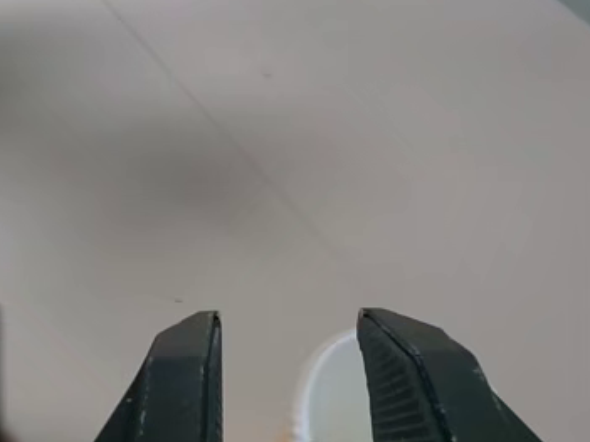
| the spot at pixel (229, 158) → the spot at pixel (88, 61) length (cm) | 10 |
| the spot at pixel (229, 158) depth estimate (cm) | 38 |
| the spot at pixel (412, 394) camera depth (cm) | 8 |
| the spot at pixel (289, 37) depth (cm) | 47 |
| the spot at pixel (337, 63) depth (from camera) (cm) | 46 |
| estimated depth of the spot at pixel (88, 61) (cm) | 39 |
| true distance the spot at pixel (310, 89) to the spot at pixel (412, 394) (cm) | 37 |
